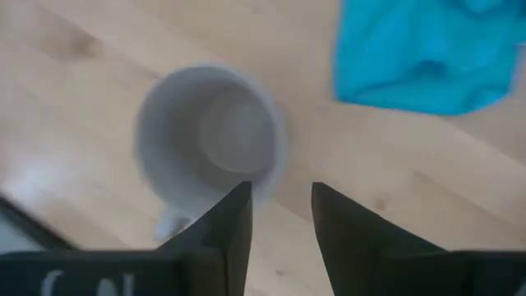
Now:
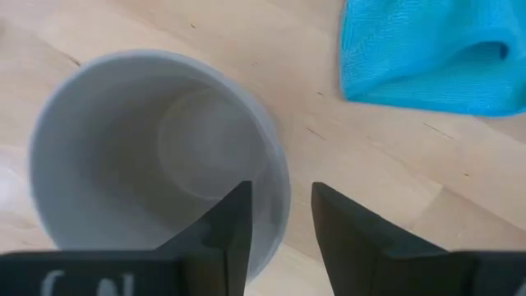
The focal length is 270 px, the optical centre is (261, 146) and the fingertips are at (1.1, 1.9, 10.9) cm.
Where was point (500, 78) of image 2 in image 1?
[449, 87]
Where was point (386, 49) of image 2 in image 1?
[365, 64]
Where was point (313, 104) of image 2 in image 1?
[314, 101]
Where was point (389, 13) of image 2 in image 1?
[368, 38]
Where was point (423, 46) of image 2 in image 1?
[391, 62]
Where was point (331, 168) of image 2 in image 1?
[326, 150]
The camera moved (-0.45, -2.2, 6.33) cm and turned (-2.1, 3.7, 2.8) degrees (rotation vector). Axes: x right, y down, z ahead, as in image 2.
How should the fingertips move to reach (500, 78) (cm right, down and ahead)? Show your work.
Same point in image 1: (449, 87)
Lens distortion: small
Without the rotation = (449, 87) rotated by (2.1, -3.7, -2.8) degrees = (423, 71)
Disparity in x = 423 − 500 = -77 px
Pixels from centre = 423 − 261 = 162 px
Depth = (focal length × move right − pixels from centre × move ahead) / disparity = (270 × (-0.45) − 162 × 6.33) / (-77) = (-121.5 − 1025.46) / (-77) = -1146.96 / (-77) = 14.9 cm
Right of the camera ≈ 13.4 cm
Down from the camera ≈ -3.8 cm
From the fingertips = (right, down, depth) − fingertips = (13.4, -3.8, 14.9) − (1.1, 1.9, 10.9) = (12.3, -5.7, 4.0) cm
Between the fingers? no
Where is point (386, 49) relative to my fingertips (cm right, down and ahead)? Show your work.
Same point in image 1: (365, 64)
Lens distortion: small
Without the rotation = (365, 64) rotated by (2.1, -3.7, -2.8) degrees = (342, 50)
Disparity in x = 342 − 386 = -44 px
Pixels from centre = 342 − 261 = 81 px
Depth = (focal length × move right − pixels from centre × move ahead) / disparity = (270 × (-0.45) − 81 × 6.33) / (-44) = (-121.5 − 512.73) / (-44) = -634.23 / (-44) = 14.4 cm
Right of the camera = (x − centre x) × depth / focal length = (386 − 261) × 14.4 / 270 = 6.7 cm
Down from the camera = (y − centre y) × depth / focal length = (49 − 146) × 14.4 / 270 = -5.2 cm
From the fingertips = (right, down, depth) − fingertips = (6.7, -5.2, 14.4) − (1.1, 1.9, 10.9) = (5.6, -7.1, 3.5) cm
Between the fingers? no
